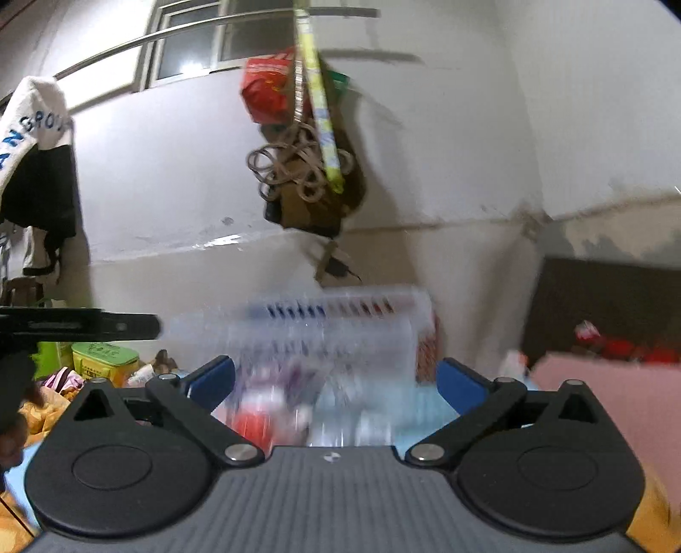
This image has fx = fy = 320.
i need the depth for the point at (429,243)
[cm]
104.6 centimeters.
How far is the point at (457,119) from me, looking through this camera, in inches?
39.7 inches.
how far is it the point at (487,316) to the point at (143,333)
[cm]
113.8 centimeters.
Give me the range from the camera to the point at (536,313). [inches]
40.1 inches.
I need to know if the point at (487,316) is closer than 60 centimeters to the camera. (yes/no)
No.
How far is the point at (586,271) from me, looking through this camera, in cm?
79.2 centimeters.
